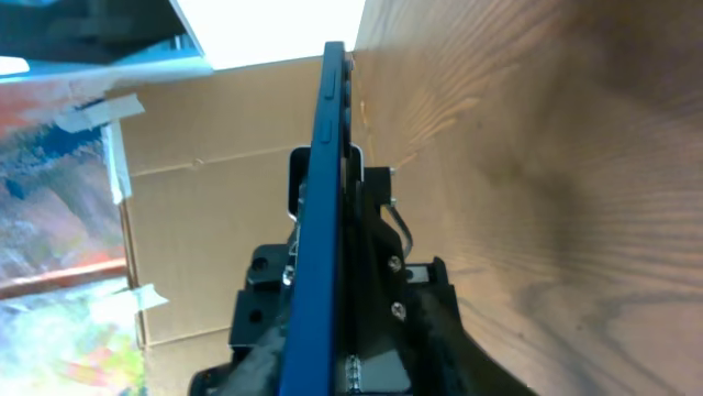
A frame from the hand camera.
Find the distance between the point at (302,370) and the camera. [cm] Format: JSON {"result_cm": 6.1}
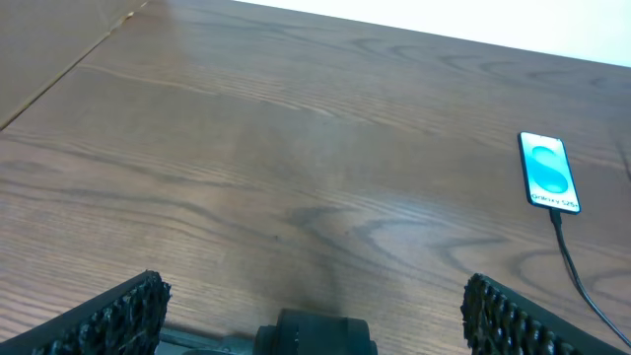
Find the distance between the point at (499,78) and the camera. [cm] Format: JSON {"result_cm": 67.5}
